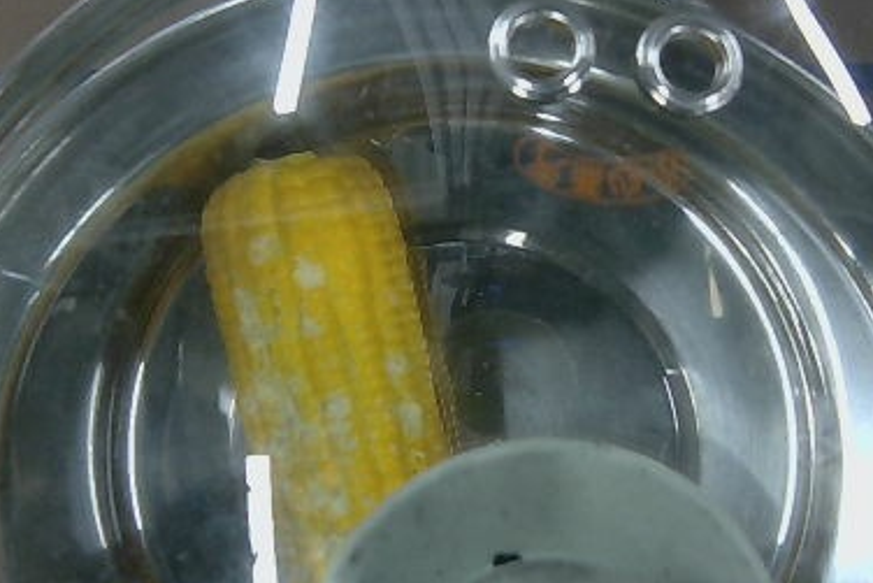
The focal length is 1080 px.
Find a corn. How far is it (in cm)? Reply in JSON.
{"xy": [305, 242], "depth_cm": 25.2}
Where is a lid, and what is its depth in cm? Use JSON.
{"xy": [437, 159], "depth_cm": 25.3}
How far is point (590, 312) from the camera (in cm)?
27.6
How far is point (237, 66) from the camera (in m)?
0.22
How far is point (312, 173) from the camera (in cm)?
24.9
